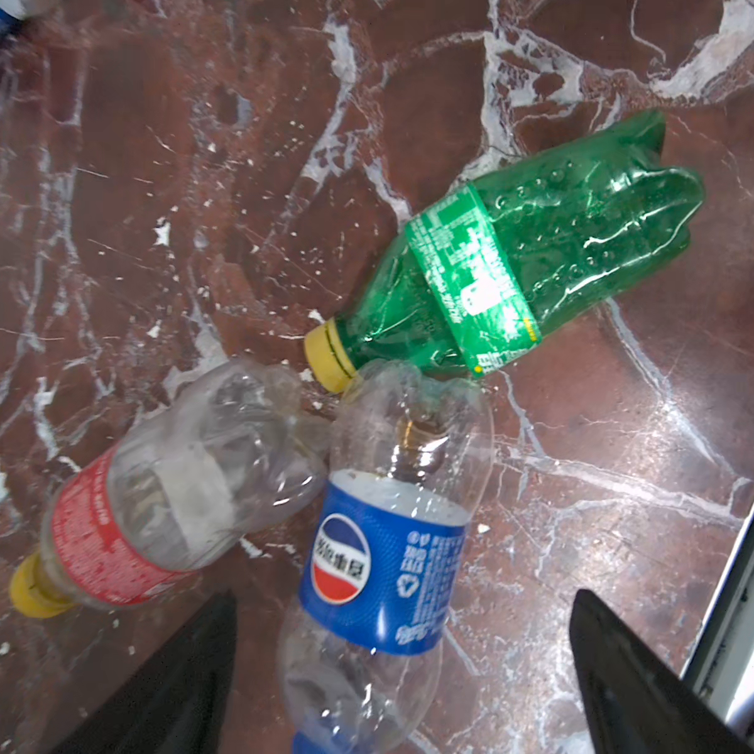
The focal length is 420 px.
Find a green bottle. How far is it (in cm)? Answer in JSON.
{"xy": [565, 226], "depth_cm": 15.9}
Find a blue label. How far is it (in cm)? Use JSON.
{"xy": [381, 569], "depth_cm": 13.8}
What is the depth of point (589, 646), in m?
0.083
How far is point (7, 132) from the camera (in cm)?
25.2
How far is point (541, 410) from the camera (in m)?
0.192
